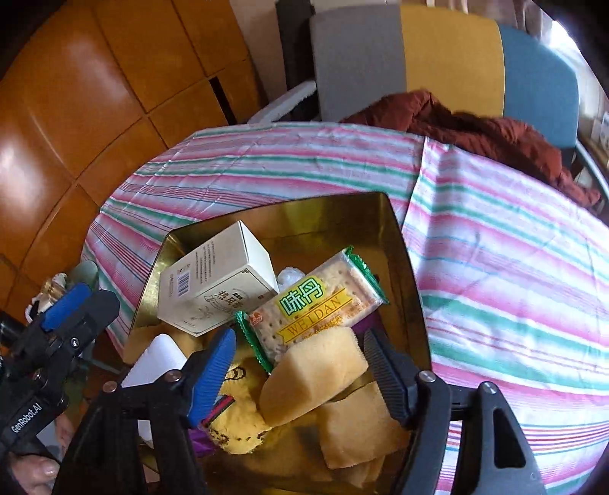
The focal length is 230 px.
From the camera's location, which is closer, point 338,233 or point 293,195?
point 338,233

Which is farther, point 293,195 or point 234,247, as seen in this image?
point 293,195

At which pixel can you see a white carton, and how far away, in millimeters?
(217, 282), 160 millimeters

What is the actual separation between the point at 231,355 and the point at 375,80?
970 mm

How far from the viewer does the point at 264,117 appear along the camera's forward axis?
614 mm

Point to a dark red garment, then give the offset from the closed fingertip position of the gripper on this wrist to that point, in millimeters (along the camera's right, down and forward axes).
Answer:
[476, 130], offset (384, -332, 204)

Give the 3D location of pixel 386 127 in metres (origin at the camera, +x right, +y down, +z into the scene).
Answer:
(0.193, -0.306, 0.426)

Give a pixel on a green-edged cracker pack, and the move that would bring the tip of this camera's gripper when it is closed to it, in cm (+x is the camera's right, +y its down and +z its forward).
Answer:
(316,308), offset (1.1, -0.5, 3.9)

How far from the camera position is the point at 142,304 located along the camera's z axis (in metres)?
0.224

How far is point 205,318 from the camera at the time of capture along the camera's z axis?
0.612 ft

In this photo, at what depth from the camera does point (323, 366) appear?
0.407 ft

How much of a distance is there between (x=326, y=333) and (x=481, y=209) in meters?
0.267

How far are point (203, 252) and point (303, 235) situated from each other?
0.128 meters

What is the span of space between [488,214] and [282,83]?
134.0 centimetres

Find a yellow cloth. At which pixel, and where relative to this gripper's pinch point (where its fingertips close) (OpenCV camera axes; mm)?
(236, 419), offset (-45, 70, 3)

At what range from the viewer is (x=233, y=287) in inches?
6.63

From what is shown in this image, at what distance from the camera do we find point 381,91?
666 millimetres

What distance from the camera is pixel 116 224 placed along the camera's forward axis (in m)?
0.478

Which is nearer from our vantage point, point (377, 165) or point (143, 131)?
point (377, 165)

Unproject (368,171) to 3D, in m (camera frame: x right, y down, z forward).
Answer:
(0.102, -0.139, 0.315)

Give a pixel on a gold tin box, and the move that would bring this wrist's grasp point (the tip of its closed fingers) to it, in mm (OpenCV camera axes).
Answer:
[404,251], offset (83, -48, 45)

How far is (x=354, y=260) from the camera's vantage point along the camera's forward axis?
17.7 cm
